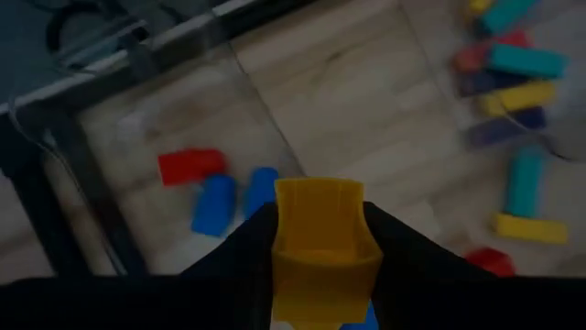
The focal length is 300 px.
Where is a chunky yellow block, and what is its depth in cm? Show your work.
Pixel: (529, 95)
Edges: (482, 107), (554, 88)
Size in pixels = sqrt((554 - 482)^2 + (107 - 88)^2) = 74 px
Actual size: about 7.9 cm
Depth = focal length * actual size / size in pixels = 300 * 7.9 / 74 = 32.0 cm
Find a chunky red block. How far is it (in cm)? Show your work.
Pixel: (189, 164)
Edges: (159, 171), (224, 159)
Size in pixels = sqrt((224 - 159)^2 + (171 - 159)^2) = 66 px
Actual size: about 6.3 cm
Depth = focal length * actual size / size in pixels = 300 * 6.3 / 66 = 28.6 cm
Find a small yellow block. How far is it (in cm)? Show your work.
Pixel: (546, 232)
Edges: (495, 223), (567, 234)
Size in pixels = sqrt((567 - 495)^2 + (234 - 223)^2) = 73 px
Actual size: about 7.9 cm
Depth = focal length * actual size / size in pixels = 300 * 7.9 / 73 = 32.5 cm
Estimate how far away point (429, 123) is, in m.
0.330
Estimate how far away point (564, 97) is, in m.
0.335
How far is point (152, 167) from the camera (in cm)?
32.0
